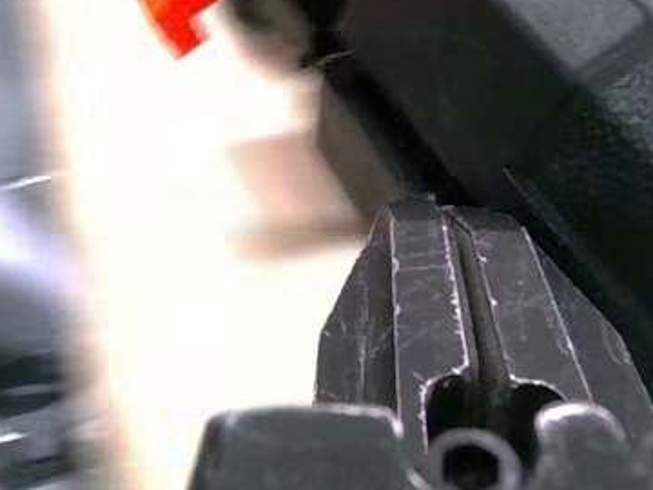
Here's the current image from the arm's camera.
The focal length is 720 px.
1. I'd like the distance from the camera to the surface at (432, 166).
a: 0.108 meters
b: 0.230 meters
a
2. Checking: how far is the surface at (274, 202) from my camera right now?
a: 0.150 meters
b: 0.287 meters
a
3. I'm trying to figure out if the surface at (427, 343) or the surface at (503, 146) is closer to the camera. Which?
a: the surface at (503, 146)
b: the surface at (427, 343)
b
4. Which is closer: the surface at (276, 238), the surface at (461, 340)?
a: the surface at (276, 238)
b: the surface at (461, 340)
b
5. What's the 3D distance the surface at (213, 264) to the surface at (276, 238)?
0.014 meters.
6. camera to the surface at (213, 264) distance pls
a: 0.244 meters
b: 0.082 meters
c: 0.142 meters
d: 0.048 meters
c
